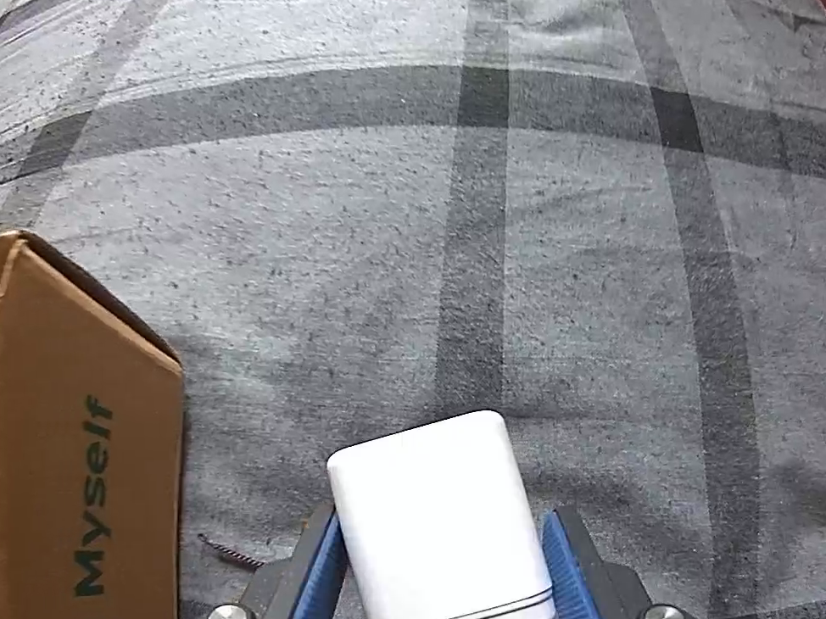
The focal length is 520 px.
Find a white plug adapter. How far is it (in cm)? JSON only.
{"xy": [436, 516], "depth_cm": 10.6}
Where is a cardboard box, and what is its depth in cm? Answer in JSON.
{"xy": [49, 463], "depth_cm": 11.7}
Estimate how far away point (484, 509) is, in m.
0.106
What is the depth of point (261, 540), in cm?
19.7
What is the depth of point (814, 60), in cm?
28.2
